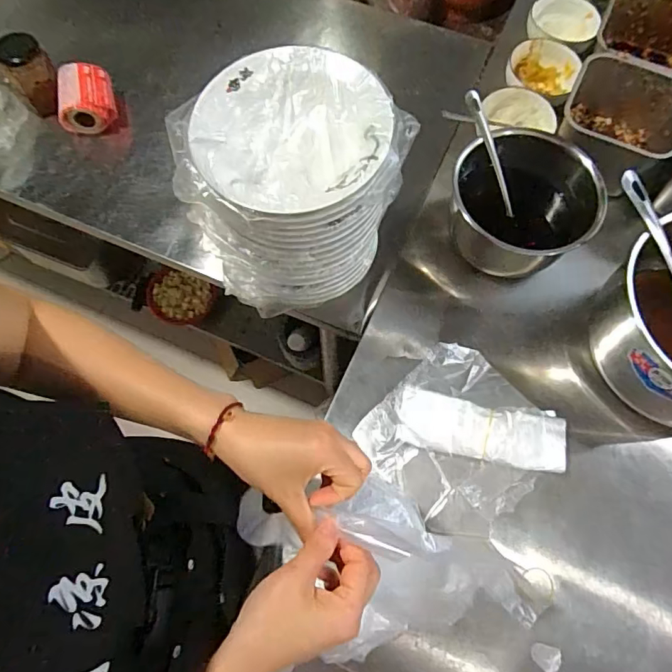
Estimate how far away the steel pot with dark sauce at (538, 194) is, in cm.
67.3
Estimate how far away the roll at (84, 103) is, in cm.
77.2
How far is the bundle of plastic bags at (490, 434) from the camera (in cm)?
60.8
